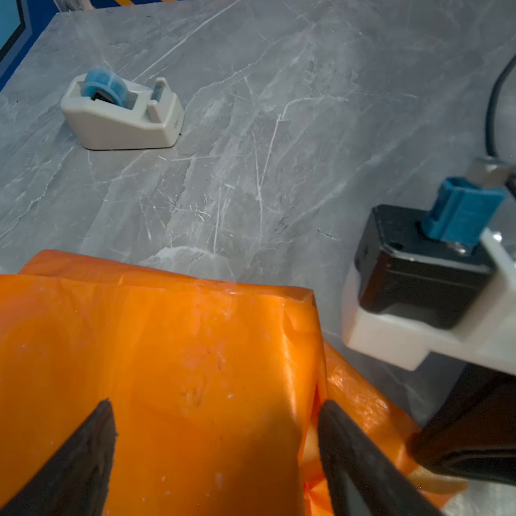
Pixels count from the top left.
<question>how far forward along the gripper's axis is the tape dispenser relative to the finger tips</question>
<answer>252 millimeters</answer>
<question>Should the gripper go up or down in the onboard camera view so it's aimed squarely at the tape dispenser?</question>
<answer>up</answer>
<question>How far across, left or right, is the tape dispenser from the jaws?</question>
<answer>95 millimeters left</answer>
